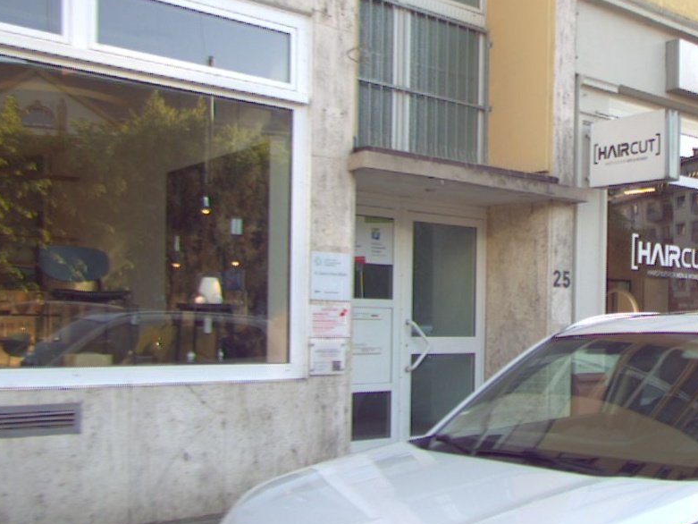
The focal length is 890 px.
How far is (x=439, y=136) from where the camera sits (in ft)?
28.4

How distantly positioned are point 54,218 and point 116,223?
2.39 metres

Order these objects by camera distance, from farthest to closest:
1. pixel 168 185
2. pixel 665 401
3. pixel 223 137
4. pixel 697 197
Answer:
pixel 697 197 → pixel 168 185 → pixel 223 137 → pixel 665 401

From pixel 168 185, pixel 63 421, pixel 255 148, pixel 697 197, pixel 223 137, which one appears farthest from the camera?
pixel 697 197

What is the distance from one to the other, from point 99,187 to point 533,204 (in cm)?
532

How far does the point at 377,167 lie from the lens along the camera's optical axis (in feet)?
23.2

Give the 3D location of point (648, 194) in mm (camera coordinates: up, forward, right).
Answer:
(1230, 16106, 5592)

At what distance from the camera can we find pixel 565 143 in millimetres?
8189

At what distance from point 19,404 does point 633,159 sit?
212 inches

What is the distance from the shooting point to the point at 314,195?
22.1 ft

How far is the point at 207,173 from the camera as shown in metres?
8.47

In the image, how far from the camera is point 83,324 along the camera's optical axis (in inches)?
381

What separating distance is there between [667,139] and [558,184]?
103 centimetres

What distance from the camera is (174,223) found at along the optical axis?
9.04 metres

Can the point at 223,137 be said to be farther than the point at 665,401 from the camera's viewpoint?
Yes

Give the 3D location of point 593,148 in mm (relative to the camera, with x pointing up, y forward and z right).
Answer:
(1042, 8349, 2343)

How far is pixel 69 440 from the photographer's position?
18.8 feet

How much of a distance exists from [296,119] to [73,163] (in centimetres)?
598

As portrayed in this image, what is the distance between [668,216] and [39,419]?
13.6 meters

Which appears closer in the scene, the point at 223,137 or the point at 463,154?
the point at 463,154

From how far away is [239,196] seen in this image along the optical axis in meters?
7.84

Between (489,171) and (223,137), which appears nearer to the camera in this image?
(489,171)

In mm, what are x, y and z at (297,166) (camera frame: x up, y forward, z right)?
(668, 6748, -358)
